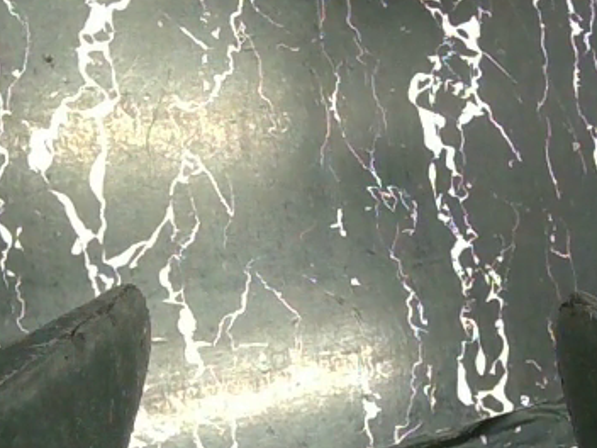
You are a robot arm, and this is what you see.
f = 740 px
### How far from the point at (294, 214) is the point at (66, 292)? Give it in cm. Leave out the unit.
12.4

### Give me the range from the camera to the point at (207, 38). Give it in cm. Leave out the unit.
39.5

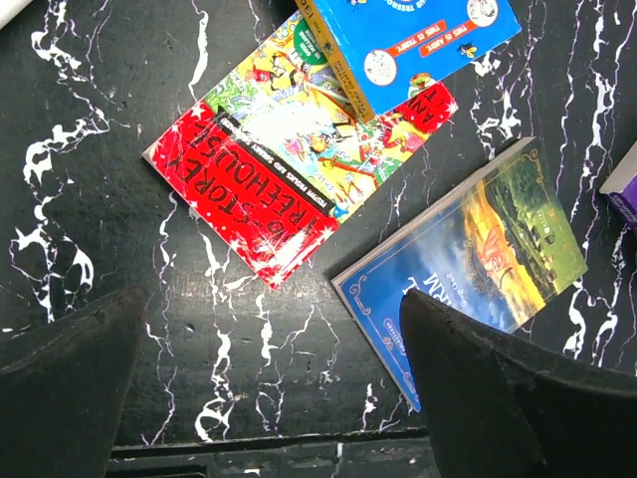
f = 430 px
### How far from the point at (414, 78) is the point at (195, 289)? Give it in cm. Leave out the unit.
20.8

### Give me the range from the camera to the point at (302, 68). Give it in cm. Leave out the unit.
28.6

